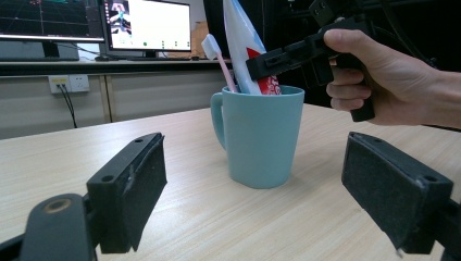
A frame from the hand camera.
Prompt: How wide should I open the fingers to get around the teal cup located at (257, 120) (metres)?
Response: 0.10 m

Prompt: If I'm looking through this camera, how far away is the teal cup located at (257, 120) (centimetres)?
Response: 22 cm

